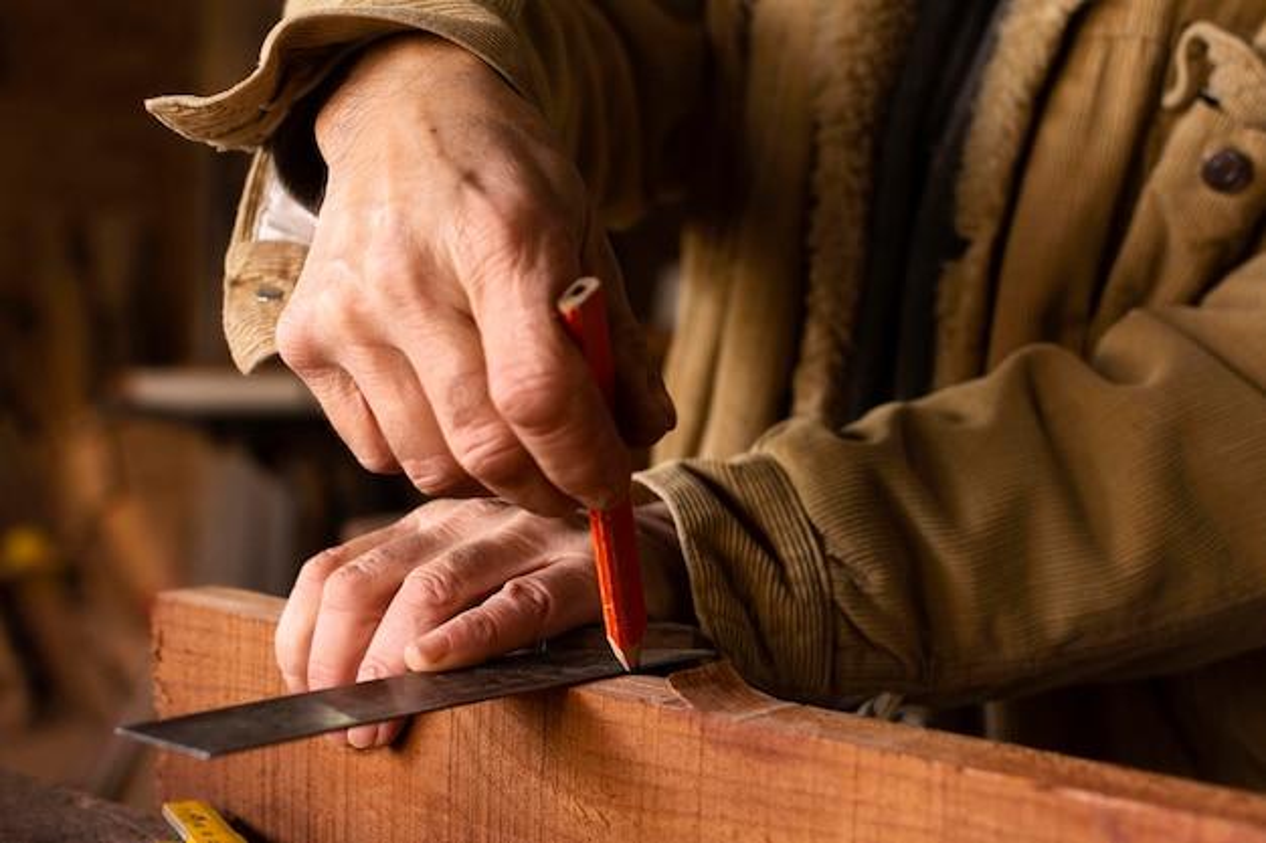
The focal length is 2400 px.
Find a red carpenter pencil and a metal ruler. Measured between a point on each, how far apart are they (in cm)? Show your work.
Red carpenter pencil: pixel (615, 516), depth: about 83.0 cm
Metal ruler: pixel (385, 700), depth: about 79.3 cm
Difference in the image plane: about 9.6 cm
Depth difference = 83.0 - 79.3 = 3.7 cm
Straight-line distance = sqrt(difference in the image plane^2 + depth difference^2) = sqrt(9.6^2 + 3.7^2) = 10.3 cm
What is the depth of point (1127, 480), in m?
0.96
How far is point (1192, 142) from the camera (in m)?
1.10
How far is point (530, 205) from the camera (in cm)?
80.6
